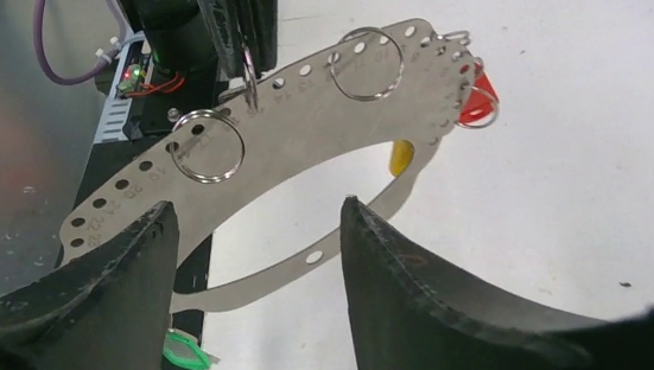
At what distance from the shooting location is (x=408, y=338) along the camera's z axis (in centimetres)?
8.0

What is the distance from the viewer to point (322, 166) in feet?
1.378

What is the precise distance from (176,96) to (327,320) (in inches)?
10.21

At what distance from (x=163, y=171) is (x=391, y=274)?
84 millimetres

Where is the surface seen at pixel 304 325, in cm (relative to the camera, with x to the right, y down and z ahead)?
(-1.6, 9.3, 34.9)

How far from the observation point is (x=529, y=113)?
437 mm

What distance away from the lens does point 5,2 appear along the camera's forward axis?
603 mm

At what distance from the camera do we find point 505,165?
409mm

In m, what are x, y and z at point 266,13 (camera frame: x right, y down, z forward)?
(-0.016, -0.045, 0.131)

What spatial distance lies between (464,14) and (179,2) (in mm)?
278

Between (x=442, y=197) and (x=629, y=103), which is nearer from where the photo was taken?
(x=442, y=197)

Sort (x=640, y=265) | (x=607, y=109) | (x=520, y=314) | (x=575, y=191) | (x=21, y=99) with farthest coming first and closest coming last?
(x=21, y=99) > (x=607, y=109) > (x=575, y=191) > (x=640, y=265) > (x=520, y=314)

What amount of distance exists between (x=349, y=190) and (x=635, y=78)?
0.258 metres

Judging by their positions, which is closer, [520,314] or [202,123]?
[520,314]

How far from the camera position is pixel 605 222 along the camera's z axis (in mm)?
376

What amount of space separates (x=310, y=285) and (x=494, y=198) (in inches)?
5.88

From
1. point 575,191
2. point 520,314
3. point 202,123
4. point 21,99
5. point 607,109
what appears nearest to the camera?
point 520,314

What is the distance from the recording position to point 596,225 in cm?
37.5

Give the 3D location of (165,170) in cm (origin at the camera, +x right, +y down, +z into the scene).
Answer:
(-4.8, -0.4, 14.8)

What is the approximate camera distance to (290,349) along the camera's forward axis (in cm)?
34.0

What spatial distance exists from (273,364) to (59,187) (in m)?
0.249

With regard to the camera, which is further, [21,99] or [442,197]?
[21,99]

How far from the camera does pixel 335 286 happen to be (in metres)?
0.362
